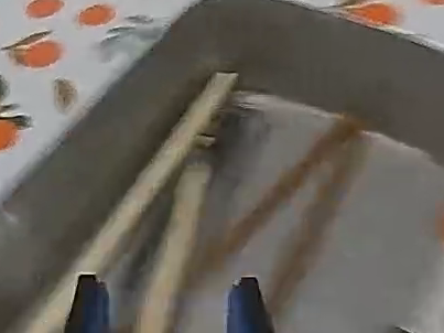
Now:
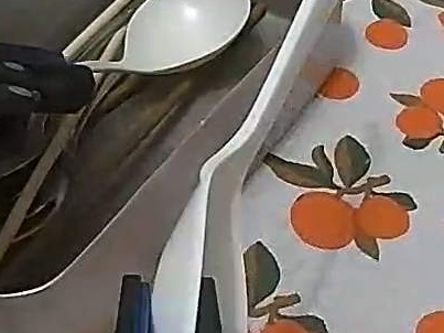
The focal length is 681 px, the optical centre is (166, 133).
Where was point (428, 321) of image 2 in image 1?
out of view
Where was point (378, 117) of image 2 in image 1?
out of view
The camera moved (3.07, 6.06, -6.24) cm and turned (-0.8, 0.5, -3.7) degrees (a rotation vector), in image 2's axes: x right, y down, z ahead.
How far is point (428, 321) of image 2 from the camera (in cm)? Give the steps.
Match in image 1: out of view, so can't triangulate
Estimated depth ≈ 21.8 cm
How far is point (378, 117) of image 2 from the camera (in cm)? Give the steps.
Match in image 1: out of view, so can't triangulate
Estimated depth ≈ 28.4 cm
